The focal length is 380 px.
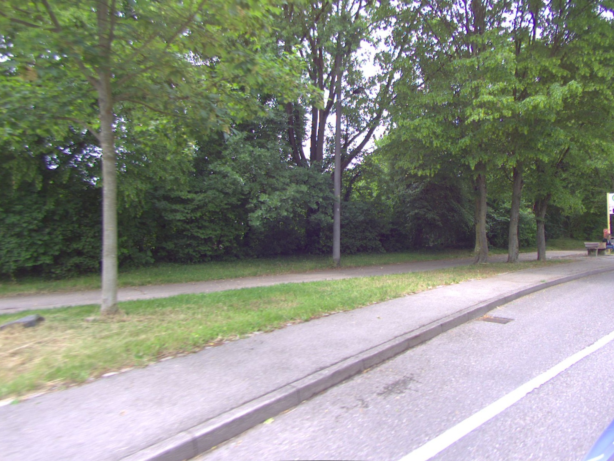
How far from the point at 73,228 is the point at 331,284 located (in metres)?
8.23

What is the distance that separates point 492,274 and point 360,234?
978 cm

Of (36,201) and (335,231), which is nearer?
(36,201)

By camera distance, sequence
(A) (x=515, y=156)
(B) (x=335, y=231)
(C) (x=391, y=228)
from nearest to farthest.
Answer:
1. (A) (x=515, y=156)
2. (B) (x=335, y=231)
3. (C) (x=391, y=228)

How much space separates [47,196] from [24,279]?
7.72 ft

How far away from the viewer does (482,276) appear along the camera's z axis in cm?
1088

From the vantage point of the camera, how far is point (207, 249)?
15.7 m

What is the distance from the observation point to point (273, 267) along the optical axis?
50.1ft

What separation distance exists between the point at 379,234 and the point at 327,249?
485cm

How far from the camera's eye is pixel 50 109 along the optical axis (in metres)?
5.80

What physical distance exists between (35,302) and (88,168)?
4594 millimetres

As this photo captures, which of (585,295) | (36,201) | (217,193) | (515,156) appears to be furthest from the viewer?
(217,193)

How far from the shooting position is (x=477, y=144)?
13233mm

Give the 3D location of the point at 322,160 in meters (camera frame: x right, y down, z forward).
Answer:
(0.90, -3.71, 21.03)

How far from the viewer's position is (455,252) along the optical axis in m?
23.4

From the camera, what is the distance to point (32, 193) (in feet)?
37.2

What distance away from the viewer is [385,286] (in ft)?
28.3

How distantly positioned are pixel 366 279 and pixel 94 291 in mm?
7174

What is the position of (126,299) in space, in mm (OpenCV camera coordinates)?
(-4048, 1477, 8753)

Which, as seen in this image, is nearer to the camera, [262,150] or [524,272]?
[524,272]

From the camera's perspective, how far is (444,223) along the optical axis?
75.1 ft

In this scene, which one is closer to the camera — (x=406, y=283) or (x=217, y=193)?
(x=406, y=283)

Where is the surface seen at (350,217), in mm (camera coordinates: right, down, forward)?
(2285, -658, 19872)
